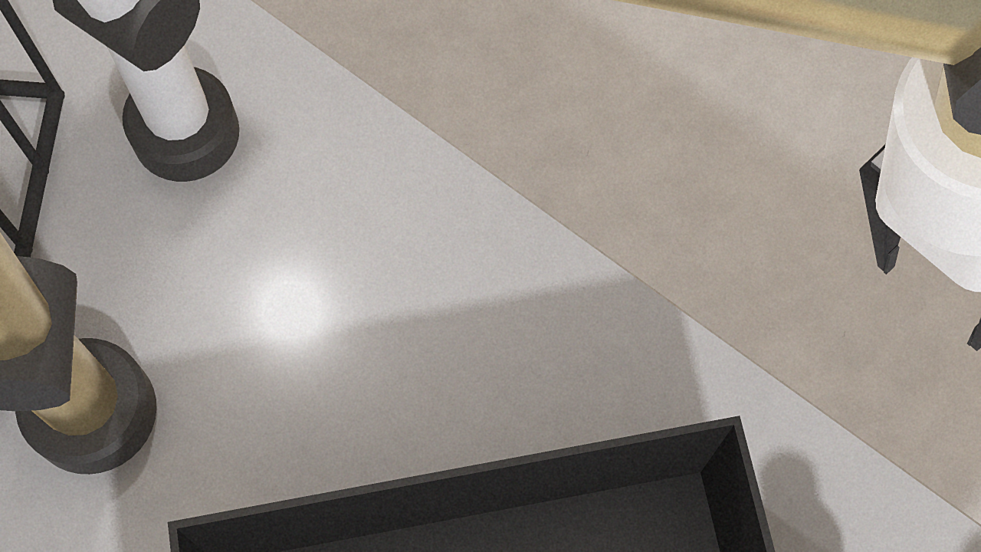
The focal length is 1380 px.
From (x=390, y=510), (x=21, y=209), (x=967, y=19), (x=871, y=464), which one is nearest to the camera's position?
(x=967, y=19)

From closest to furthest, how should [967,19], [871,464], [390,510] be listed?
[967,19]
[390,510]
[871,464]

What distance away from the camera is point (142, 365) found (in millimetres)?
855

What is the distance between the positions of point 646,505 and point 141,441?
30.4 cm

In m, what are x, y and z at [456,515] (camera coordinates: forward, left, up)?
(0.812, 0.020, -0.141)

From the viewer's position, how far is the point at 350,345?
0.861 meters

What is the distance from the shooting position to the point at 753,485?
2.331ft

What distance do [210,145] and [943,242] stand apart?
19.26 inches

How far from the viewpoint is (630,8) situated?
1699 millimetres

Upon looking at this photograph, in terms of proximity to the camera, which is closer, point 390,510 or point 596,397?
point 390,510

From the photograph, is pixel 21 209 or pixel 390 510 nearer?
pixel 390 510

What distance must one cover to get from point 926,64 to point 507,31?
1.206 metres

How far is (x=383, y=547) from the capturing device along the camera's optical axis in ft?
2.672

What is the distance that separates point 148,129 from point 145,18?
0.521 feet

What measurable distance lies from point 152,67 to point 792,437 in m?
0.435

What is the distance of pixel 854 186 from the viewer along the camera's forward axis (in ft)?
5.308

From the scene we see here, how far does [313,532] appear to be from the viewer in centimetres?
77.8

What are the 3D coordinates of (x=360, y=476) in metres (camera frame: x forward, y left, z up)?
(0.832, 0.078, -0.121)

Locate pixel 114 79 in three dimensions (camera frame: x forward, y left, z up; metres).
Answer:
(0.924, 0.251, 0.131)

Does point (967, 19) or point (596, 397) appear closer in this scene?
point (967, 19)

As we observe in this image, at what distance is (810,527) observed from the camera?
0.824 m

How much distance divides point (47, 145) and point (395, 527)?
33.8cm

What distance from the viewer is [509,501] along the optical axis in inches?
31.62
